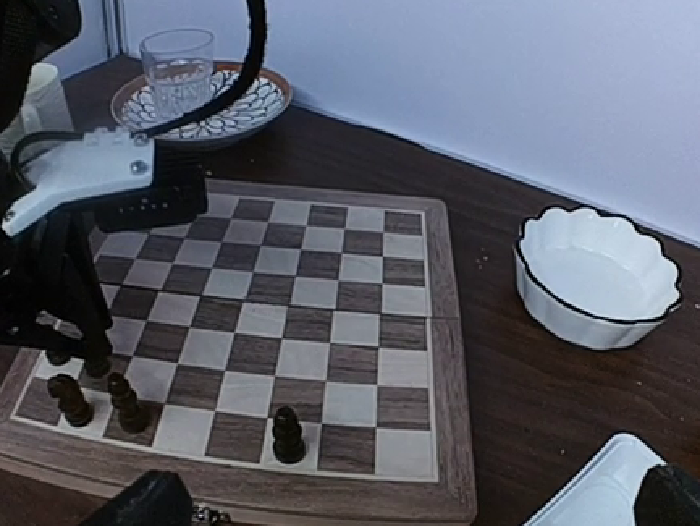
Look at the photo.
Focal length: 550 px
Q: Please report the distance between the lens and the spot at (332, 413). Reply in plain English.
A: The z-distance from the camera to the spot at (332, 413) is 30.7 centimeters.
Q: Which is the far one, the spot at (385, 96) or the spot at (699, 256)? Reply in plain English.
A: Depth comparison of the spot at (385, 96) and the spot at (699, 256): the farther is the spot at (385, 96).
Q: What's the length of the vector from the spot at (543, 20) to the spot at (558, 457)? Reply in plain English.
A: Straight-line distance, the spot at (543, 20) to the spot at (558, 457): 39.9 centimeters.
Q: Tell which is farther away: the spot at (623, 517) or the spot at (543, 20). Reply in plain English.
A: Between the spot at (543, 20) and the spot at (623, 517), the one that lies farther from the camera is the spot at (543, 20).
